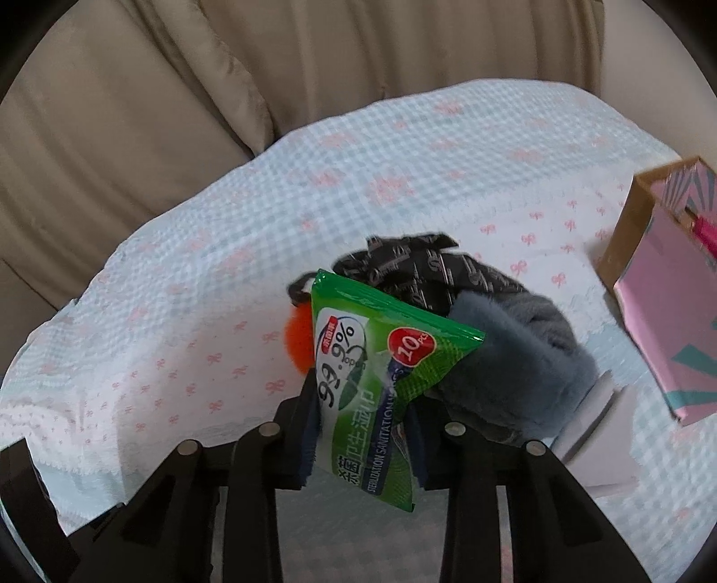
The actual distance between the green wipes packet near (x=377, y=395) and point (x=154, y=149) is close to 69.2 cm.
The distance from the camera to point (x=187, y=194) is 53.5 cm.
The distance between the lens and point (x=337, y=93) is 46.6 cm.
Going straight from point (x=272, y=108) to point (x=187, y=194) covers 29.1 cm.
